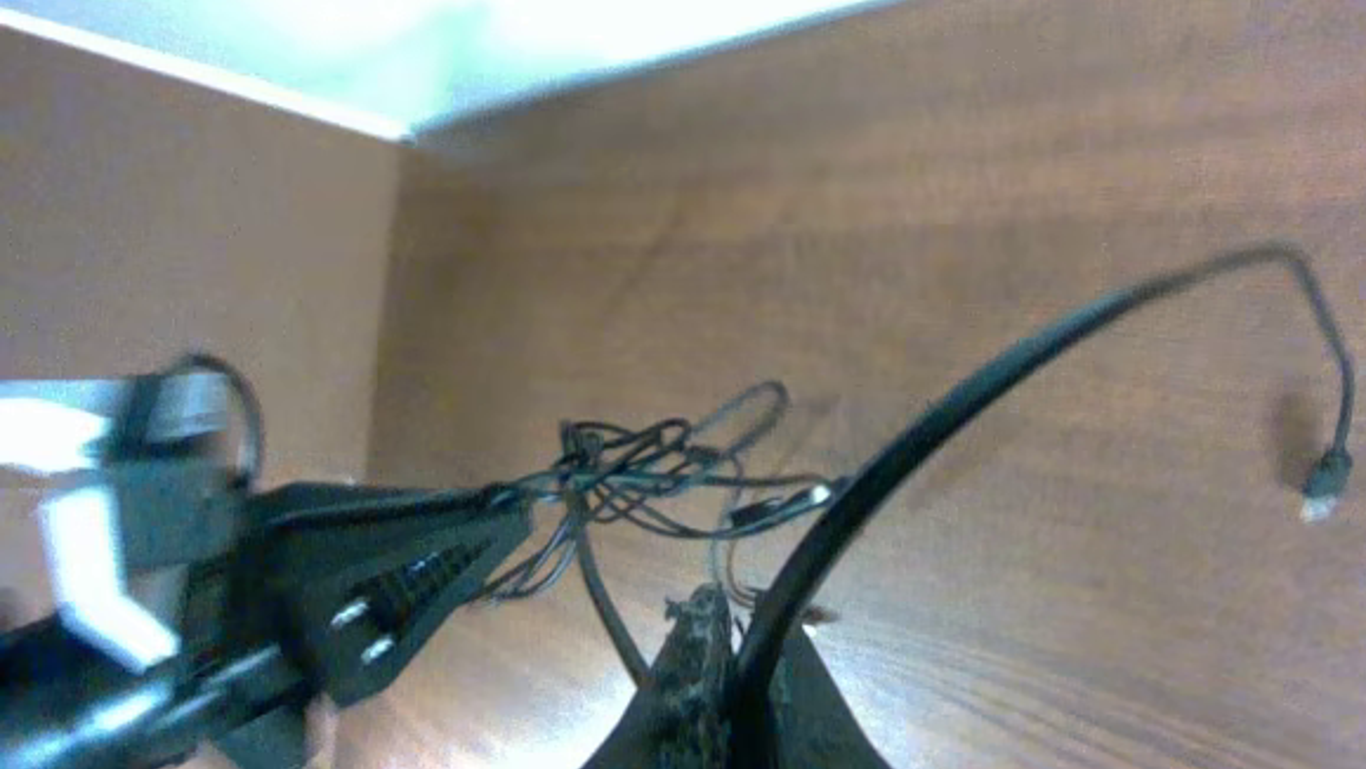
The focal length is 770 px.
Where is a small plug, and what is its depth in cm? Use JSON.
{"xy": [1334, 465], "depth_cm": 31.6}
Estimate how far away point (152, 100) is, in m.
0.751
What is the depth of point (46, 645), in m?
0.220
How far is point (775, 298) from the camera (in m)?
0.525
